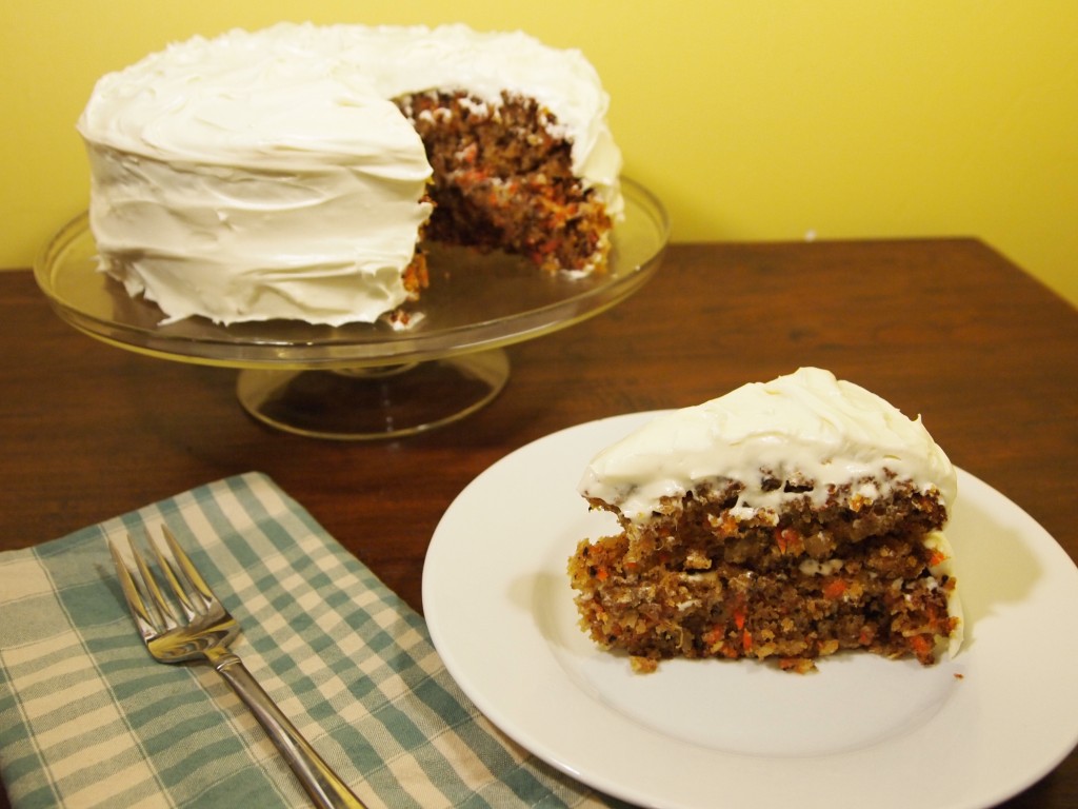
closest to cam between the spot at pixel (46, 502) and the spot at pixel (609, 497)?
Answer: spot at pixel (609, 497)
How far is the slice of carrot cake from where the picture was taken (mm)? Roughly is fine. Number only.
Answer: 480
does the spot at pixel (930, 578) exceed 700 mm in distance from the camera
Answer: no
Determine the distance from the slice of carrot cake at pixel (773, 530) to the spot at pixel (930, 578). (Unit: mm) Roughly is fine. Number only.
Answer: 55
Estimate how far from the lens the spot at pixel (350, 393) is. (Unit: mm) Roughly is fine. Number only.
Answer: 654
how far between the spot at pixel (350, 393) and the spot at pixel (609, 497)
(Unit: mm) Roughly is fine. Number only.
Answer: 211
